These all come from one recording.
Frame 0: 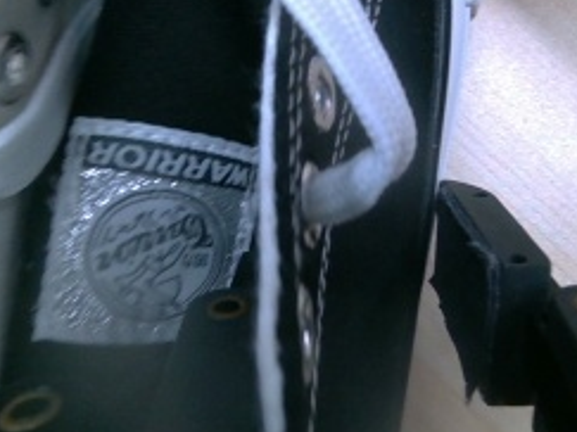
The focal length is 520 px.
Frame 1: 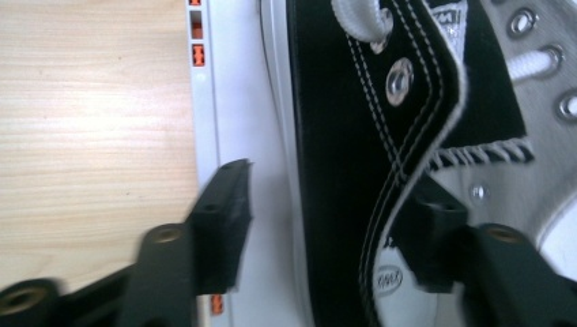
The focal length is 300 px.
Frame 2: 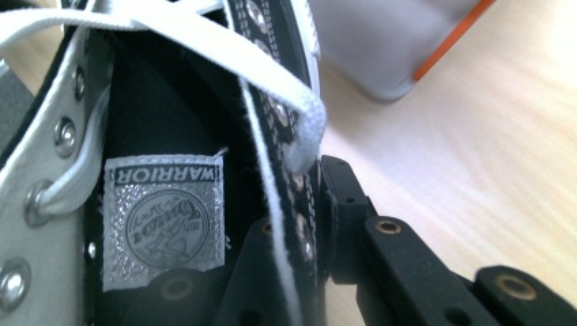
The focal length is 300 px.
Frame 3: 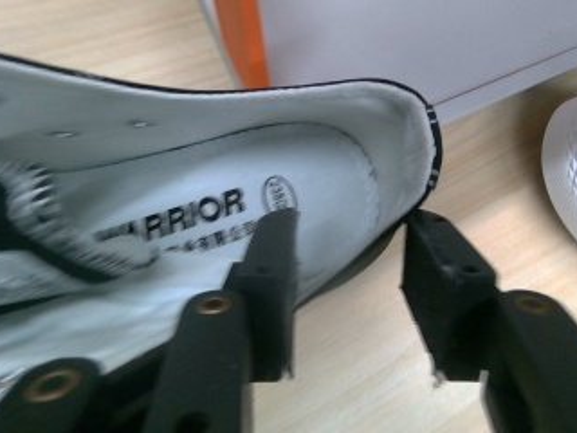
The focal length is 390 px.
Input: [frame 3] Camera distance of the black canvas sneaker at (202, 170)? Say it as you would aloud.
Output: Thirteen centimetres.
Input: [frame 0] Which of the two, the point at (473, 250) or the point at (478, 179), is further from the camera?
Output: The point at (478, 179).
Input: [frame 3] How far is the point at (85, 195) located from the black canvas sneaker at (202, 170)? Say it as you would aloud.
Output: Four centimetres.
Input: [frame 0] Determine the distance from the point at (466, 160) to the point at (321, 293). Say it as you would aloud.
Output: Eight centimetres.
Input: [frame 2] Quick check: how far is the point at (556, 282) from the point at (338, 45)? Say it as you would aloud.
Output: Twenty-seven centimetres.
